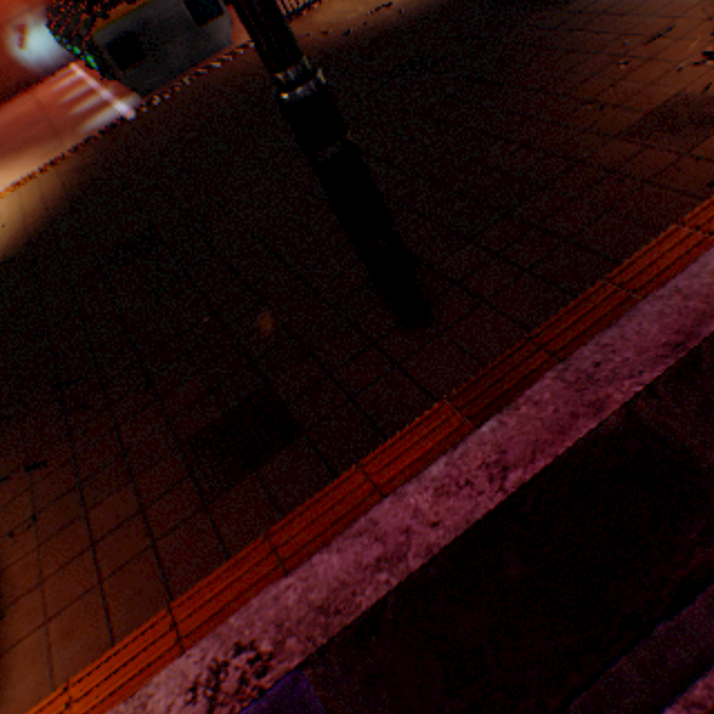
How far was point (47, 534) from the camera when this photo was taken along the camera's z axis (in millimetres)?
3981

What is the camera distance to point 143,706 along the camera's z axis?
109 inches

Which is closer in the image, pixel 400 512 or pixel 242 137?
pixel 400 512

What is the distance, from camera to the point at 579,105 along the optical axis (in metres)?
4.94

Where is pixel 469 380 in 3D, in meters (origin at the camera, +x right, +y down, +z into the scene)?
(0.54, 0.11, 3.34)

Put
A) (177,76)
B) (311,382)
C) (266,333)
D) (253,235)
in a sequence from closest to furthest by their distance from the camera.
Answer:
1. (311,382)
2. (266,333)
3. (253,235)
4. (177,76)

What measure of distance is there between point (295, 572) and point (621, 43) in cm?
472

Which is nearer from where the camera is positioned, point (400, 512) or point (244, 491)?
point (400, 512)

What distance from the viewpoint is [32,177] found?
10.5 meters

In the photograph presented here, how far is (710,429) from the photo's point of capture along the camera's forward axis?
2.60 metres

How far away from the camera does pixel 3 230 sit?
9056 millimetres

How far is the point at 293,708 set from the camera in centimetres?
251

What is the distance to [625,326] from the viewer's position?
307 cm

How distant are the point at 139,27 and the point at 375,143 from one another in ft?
21.8

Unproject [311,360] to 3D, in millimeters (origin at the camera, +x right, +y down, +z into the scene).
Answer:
(-242, 20, 4086)

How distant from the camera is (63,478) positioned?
4.32 metres

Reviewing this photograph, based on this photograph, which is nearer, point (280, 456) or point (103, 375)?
point (280, 456)

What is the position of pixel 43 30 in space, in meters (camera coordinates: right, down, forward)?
(-7.12, -7.52, 17.18)

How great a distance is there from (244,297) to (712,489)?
3.38 meters

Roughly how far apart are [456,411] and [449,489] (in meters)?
0.49

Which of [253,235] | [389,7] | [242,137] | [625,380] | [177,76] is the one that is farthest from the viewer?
[177,76]

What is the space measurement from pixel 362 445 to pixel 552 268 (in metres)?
1.38

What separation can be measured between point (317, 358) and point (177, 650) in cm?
170
